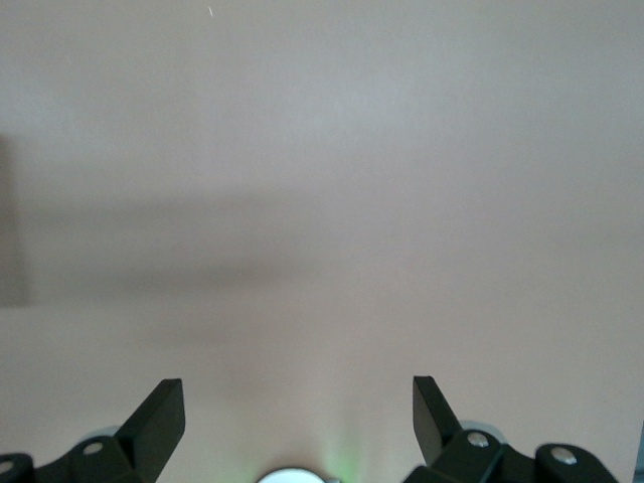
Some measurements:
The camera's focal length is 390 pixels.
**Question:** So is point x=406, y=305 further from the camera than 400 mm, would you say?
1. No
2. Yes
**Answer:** 2. Yes

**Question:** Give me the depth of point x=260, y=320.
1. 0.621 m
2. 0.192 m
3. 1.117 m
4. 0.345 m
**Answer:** 1. 0.621 m

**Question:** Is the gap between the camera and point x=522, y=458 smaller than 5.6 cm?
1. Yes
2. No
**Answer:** 2. No

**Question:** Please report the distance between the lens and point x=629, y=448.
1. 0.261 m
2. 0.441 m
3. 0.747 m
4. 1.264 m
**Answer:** 3. 0.747 m

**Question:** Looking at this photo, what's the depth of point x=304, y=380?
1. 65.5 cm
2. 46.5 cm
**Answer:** 1. 65.5 cm

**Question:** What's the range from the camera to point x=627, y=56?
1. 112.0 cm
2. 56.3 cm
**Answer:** 2. 56.3 cm

